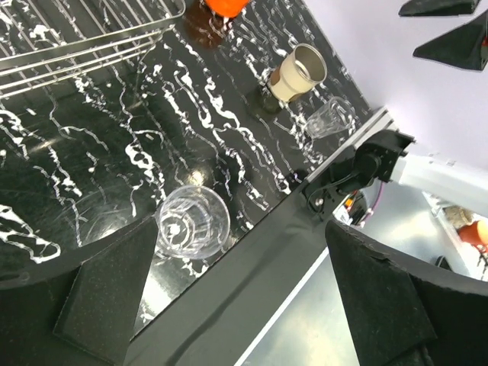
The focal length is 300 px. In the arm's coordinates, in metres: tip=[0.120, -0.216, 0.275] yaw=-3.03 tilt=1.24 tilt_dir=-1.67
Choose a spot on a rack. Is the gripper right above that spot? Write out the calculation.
Rack: at (48, 49)
Going straight down, the gripper lands at: (133, 257)
Offset right in the image ≈ -0.119 m
Offset up in the image ≈ 0.175 m
Image right, in the arm's axes = (cos(yaw), sin(yaw)) = (cos(-3.03), sin(-3.03)) = (-0.994, -0.111)
Image up, in the arm's axes = (-sin(yaw), cos(yaw)) = (0.111, -0.994)
Move = offset right × image right + offset up × image up = -0.119 × (-0.994, -0.111) + 0.175 × (0.111, -0.994) = (0.138, -0.161) m
New position = tip + move = (0.120, -0.216) + (0.138, -0.161) = (0.258, -0.377) m
Distance to move = √(0.138² + (-0.161)²) = 0.212 m
Lined up (within 0.02 m)? 0.212 ≥ 0.02, so no
